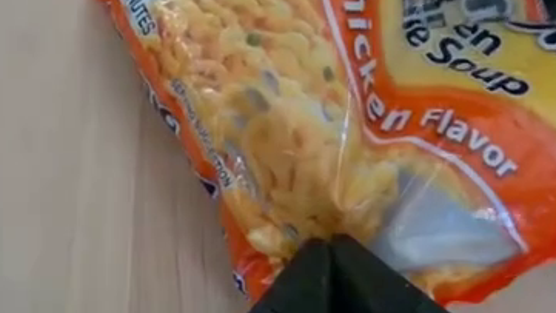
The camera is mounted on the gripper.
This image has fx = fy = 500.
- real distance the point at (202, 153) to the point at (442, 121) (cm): 5.4
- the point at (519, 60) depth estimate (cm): 11.9
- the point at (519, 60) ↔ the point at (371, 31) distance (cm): 3.5
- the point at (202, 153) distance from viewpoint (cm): 11.0
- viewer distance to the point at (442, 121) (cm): 11.3
